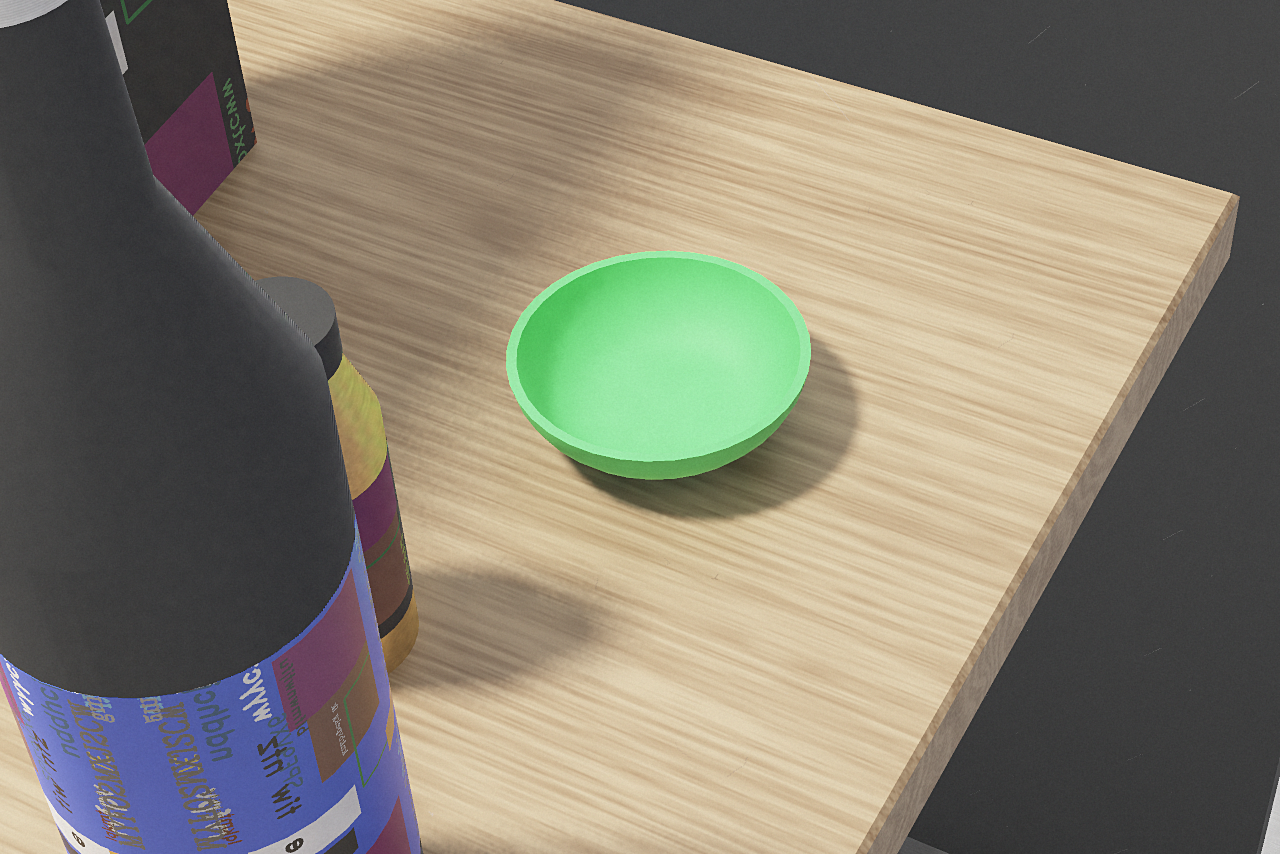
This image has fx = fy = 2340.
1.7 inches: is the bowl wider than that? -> Yes.
